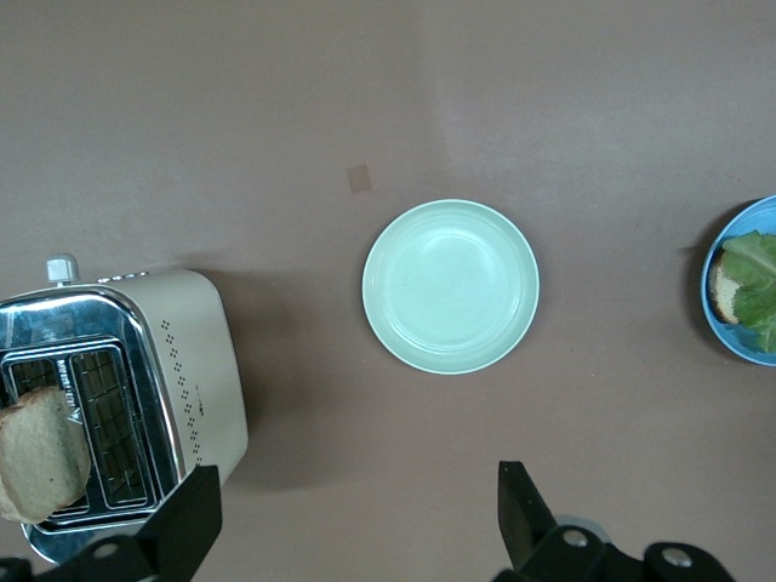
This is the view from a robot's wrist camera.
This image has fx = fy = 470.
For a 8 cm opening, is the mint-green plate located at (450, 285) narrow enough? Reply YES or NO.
NO
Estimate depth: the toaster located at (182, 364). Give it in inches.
17
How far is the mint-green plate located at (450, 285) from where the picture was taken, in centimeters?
55
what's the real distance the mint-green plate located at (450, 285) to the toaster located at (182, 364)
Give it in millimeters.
295
